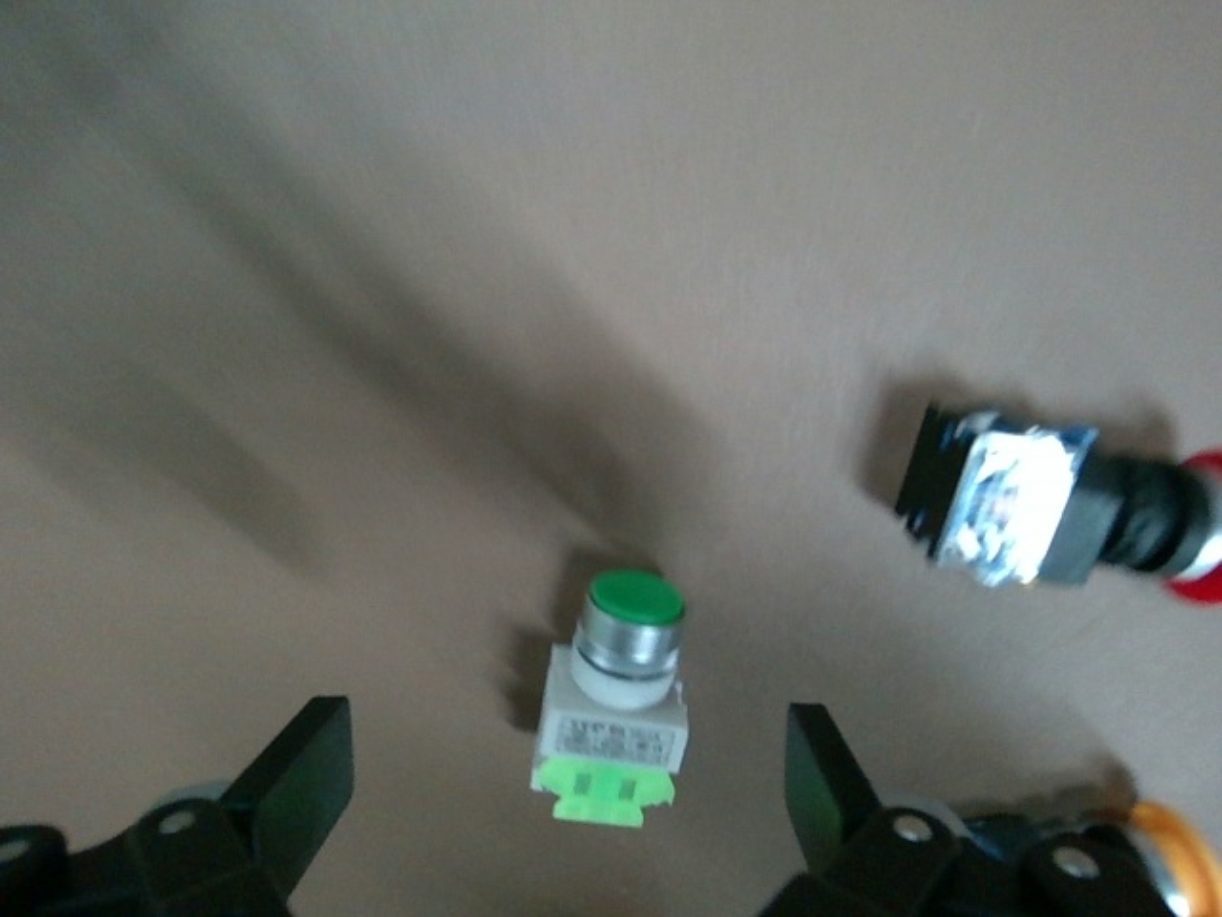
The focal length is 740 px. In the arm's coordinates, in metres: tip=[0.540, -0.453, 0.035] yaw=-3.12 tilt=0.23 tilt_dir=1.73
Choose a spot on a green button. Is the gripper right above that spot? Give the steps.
Green button: at (615, 719)
Going straight down, the gripper lands at: (573, 684)
Gap right in the image ≈ 0.011 m
Gap up in the image ≈ -0.007 m
Image right, in the arm's axes = (cos(yaw), sin(yaw)) = (cos(-3.12), sin(-3.12)) = (-1.000, -0.022)
Image up, in the arm's axes = (-sin(yaw), cos(yaw)) = (0.022, -1.000)
Move = gap right × image right + gap up × image up = 0.011 × (-1.000, -0.022) + (-0.007) × (0.022, -1.000) = (-0.011, 0.007) m
Goal = tip + move = (0.540, -0.453) + (-0.011, 0.007) = (0.529, -0.446) m
Length of the move = √((-0.011)² + 0.007²) = 0.013 m
Lined up (within 0.02 m)? 0.013 < 0.02, so yes
